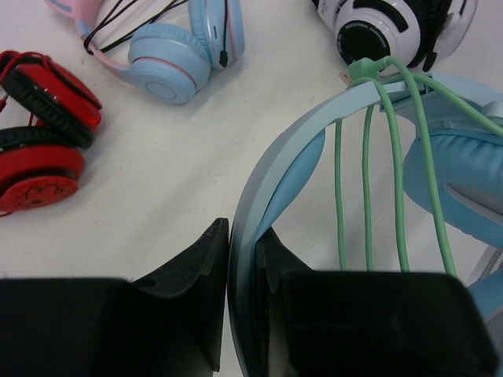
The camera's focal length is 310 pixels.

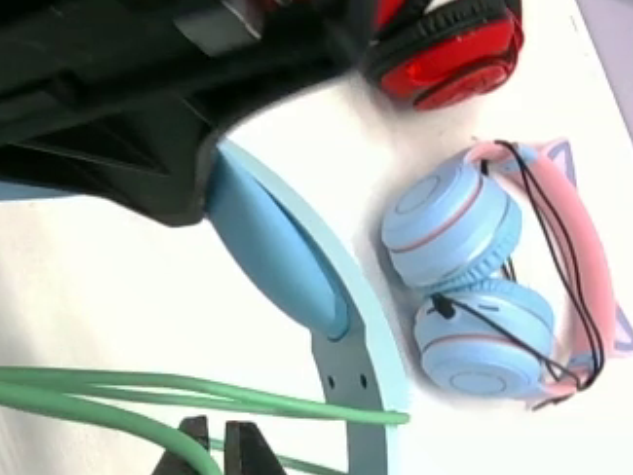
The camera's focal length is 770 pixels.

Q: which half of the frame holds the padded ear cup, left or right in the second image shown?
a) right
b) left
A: a) right
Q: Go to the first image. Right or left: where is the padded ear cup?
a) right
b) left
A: b) left
